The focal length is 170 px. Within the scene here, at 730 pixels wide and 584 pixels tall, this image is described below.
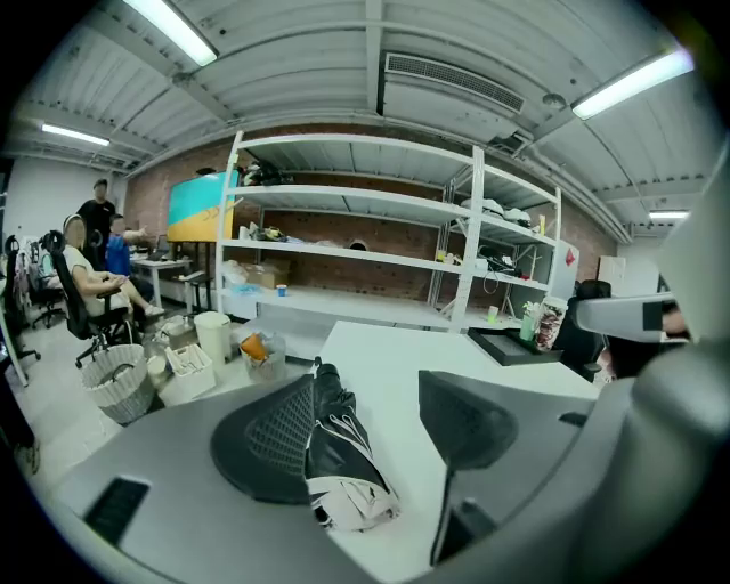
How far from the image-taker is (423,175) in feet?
4.62

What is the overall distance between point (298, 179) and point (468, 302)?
231.2 centimetres

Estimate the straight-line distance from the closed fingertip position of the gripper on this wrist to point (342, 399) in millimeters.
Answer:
140

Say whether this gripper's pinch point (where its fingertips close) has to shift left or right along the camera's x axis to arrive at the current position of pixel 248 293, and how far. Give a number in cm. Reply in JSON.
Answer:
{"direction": "left", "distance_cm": 92.3}

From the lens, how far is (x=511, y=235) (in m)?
1.27

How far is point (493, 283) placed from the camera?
1757 millimetres

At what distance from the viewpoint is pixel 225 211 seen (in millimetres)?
1084

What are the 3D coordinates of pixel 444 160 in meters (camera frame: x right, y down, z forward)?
(0.582, -0.997, 1.077)

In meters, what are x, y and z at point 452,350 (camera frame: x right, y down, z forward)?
(0.253, 0.185, 0.475)

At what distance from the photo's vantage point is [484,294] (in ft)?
5.86

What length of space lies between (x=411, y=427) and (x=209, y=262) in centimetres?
228.1

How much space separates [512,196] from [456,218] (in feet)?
2.54

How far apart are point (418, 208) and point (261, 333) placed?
154.5cm

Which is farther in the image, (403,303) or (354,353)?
(403,303)

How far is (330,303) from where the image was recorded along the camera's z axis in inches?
51.65

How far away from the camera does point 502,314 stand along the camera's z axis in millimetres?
1603

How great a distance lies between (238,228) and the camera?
5.555ft

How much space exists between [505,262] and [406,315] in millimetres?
930

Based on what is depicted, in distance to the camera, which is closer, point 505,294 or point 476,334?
point 476,334

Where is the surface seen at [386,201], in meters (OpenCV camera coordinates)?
(0.120, -0.599, 1.086)

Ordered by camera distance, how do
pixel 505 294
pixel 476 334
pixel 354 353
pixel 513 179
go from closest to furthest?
pixel 354 353
pixel 476 334
pixel 513 179
pixel 505 294

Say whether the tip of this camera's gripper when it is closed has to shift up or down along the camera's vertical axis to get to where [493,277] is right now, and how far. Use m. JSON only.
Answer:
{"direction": "up", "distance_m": 0.145}

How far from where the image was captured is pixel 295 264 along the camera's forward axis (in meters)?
1.75

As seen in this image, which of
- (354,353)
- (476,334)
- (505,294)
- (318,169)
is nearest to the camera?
(354,353)

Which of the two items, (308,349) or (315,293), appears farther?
(315,293)

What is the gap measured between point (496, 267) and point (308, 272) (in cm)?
177.0

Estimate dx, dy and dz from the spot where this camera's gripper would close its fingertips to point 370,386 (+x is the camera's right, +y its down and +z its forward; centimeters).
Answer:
(-0.5, 13.3, 19.7)
